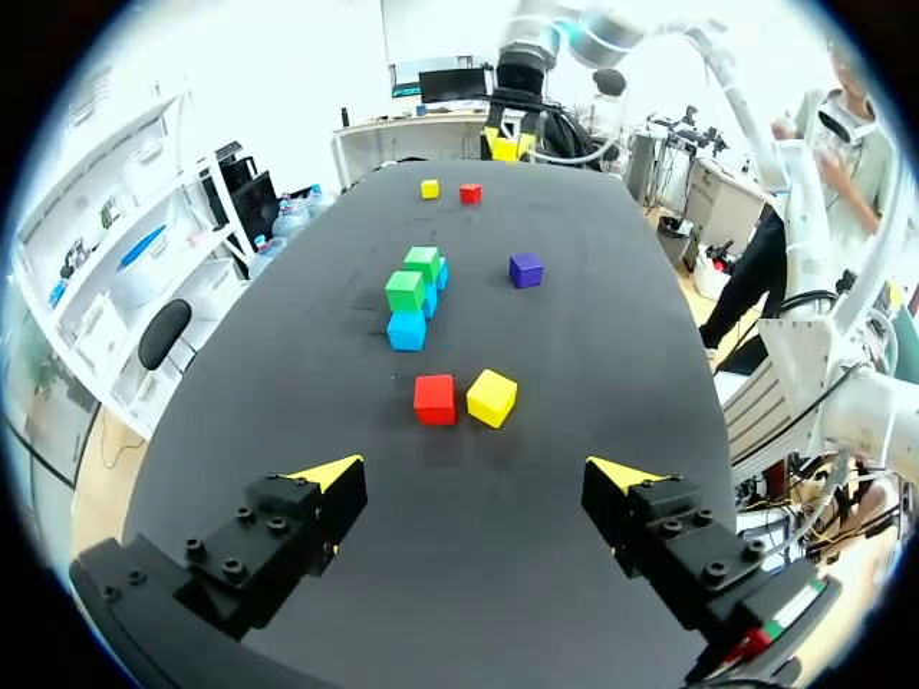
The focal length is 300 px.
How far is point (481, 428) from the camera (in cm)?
24.6
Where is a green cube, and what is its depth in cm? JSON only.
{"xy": [407, 283], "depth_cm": 27.7}
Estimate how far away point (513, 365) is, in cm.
28.6
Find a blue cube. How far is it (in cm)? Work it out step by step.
Position in the image: (407, 330)
Edge pixels: (407, 312), (407, 350)
Span in the image = 350 − 312 = 38 px
Actual span ≈ 3.8 cm
Depth = focal length × actual span ÷ span in the image = 300 × 3.8 ÷ 38 = 30.0 cm
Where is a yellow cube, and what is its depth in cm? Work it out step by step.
Position in the image: (490, 398)
Edge pixels: (479, 420), (501, 376)
Span in the image = √((501 − 479)² + (420 − 376)²) = 49 px
Actual span ≈ 4.0 cm
Depth = focal length × actual span ÷ span in the image = 300 × 4.0 ÷ 49 = 24.5 cm
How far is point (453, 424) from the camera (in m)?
0.249
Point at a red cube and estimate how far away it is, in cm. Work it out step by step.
Position in the image: (435, 405)
Edge pixels: (435, 376), (435, 424)
Span in the image = 424 − 376 = 48 px
Actual span ≈ 3.9 cm
Depth = focal length × actual span ÷ span in the image = 300 × 3.9 ÷ 48 = 24.4 cm
